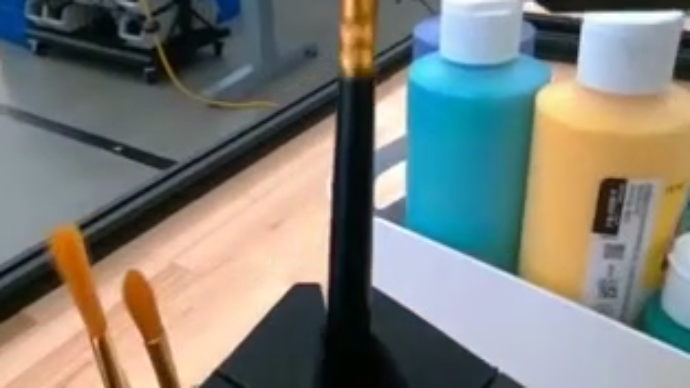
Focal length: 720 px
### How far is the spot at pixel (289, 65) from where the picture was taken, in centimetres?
Roughly 310.3 centimetres.

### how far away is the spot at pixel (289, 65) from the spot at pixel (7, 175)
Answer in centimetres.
They're about 129.7 centimetres apart.

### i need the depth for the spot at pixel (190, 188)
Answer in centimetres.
Its depth is about 46.3 centimetres.

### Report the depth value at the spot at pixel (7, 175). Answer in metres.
Approximately 2.303 metres.

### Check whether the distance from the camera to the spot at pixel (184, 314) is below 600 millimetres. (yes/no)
Yes

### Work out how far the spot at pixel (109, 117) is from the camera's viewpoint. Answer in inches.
106.4 inches.

